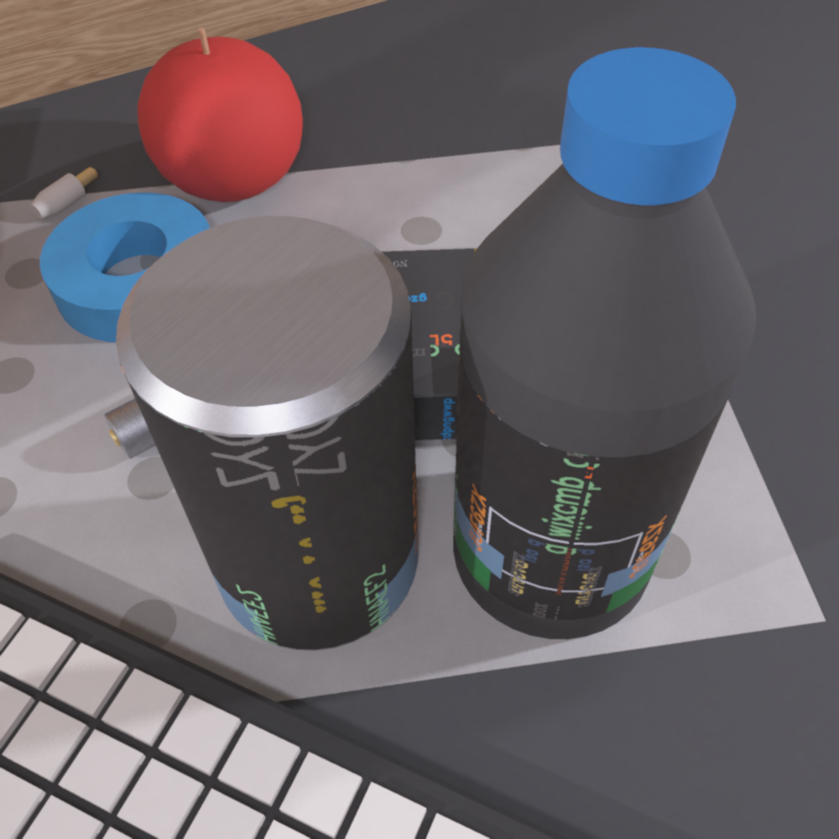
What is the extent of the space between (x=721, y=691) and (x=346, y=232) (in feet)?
0.576

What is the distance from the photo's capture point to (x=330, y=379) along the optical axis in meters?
0.186

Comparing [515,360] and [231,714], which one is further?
[231,714]

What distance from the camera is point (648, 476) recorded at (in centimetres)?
20.7

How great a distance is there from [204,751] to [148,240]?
0.220 m

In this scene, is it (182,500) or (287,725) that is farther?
(287,725)

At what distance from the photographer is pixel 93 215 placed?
1.221 ft

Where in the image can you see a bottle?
(598, 350)

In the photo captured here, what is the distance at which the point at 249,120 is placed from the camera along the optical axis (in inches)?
14.17

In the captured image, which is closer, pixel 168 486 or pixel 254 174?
pixel 168 486

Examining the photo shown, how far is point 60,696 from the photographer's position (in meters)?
0.254

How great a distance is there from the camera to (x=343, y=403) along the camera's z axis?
0.186 m

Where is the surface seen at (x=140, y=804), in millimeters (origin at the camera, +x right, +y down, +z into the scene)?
(-73, 101, 237)

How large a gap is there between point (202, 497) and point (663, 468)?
4.23 inches

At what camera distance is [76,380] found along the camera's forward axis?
13.56 inches

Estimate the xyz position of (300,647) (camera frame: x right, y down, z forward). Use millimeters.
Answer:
(-36, 69, 273)

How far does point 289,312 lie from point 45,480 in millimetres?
165

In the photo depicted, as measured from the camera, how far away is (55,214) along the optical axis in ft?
1.318
